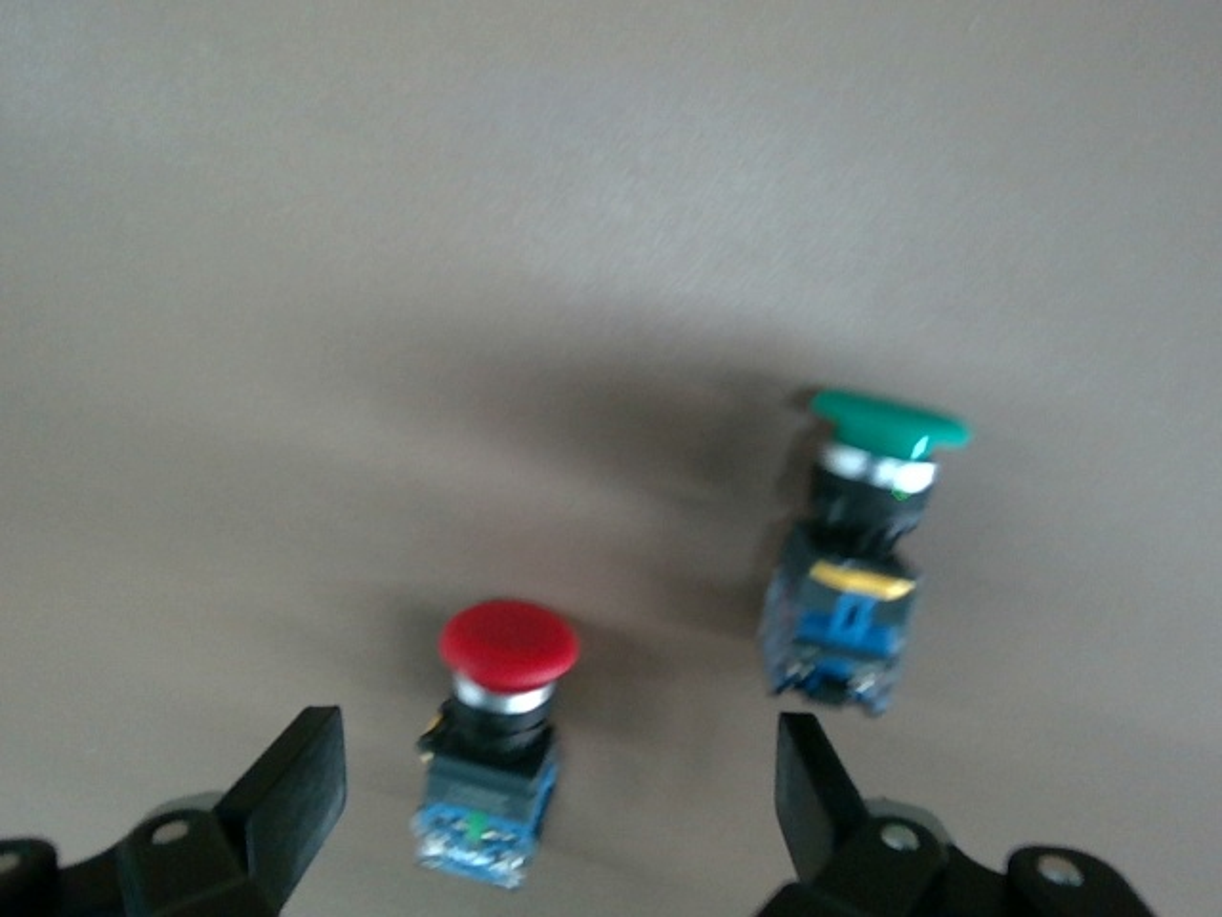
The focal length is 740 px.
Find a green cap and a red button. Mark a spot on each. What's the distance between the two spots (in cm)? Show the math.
Green cap: pixel (871, 425), depth ≈ 17.9 cm
Red button: pixel (510, 644), depth ≈ 20.9 cm
Gap in the image plane ≈ 11.0 cm
Depth gap = 20.9 − 17.9 = 3.0 cm
Total distance = √(gap in the image plane² + depth gap²) = √(11.0² + 3.0²) = 11.4 cm
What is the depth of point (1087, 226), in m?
0.190
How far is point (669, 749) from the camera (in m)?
0.235
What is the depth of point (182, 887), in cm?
9.5
